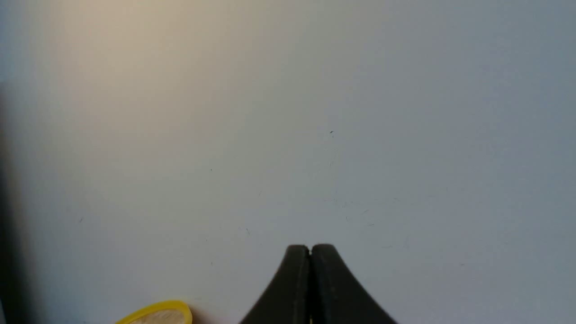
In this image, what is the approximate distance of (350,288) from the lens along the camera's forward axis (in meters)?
0.089

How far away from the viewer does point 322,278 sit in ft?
0.307

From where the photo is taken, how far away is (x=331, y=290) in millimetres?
88

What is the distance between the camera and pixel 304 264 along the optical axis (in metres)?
0.101

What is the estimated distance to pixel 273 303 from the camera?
0.082 m
